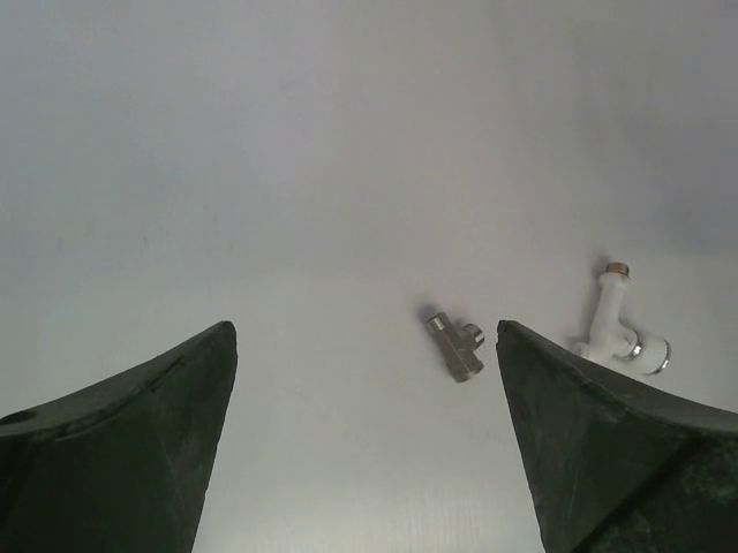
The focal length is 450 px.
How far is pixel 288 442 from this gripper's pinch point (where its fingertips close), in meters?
0.191

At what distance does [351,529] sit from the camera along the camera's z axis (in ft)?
1.011

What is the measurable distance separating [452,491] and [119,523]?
30.5 centimetres

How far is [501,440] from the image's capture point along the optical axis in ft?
1.192

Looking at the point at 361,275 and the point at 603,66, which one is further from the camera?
the point at 603,66

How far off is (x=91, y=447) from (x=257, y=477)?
248 mm

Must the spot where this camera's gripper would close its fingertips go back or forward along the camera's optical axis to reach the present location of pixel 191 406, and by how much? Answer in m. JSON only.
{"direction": "back", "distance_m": 0.037}

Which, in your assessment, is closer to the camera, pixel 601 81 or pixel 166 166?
pixel 166 166

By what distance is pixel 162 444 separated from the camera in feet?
0.317

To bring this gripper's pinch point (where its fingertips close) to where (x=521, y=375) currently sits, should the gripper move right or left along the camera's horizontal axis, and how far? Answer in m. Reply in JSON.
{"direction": "right", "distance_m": 0.044}

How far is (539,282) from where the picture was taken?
1.351 feet

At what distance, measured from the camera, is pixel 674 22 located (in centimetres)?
58.7

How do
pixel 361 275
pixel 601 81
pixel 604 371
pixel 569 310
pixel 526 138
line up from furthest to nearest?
1. pixel 601 81
2. pixel 526 138
3. pixel 569 310
4. pixel 361 275
5. pixel 604 371

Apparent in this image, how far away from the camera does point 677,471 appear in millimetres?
64

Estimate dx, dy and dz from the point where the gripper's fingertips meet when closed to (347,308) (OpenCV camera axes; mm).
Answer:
(-17, 5, 192)

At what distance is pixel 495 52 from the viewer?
458mm

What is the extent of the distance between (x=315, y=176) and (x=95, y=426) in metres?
0.302

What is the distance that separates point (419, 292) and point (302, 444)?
14.6cm

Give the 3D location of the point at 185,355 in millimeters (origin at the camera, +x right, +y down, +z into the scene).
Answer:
(-47, 20, 112)

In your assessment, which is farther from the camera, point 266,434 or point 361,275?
point 361,275

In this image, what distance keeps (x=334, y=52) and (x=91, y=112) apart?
0.199 m

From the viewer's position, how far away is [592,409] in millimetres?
87

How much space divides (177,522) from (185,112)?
0.304 metres

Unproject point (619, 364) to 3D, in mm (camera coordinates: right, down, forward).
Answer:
(230, 81, 414)

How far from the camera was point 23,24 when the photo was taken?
0.304 metres

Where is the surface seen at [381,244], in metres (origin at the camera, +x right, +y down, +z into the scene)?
(0.007, -0.026, 0.363)

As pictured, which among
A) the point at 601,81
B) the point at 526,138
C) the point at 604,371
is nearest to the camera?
the point at 604,371
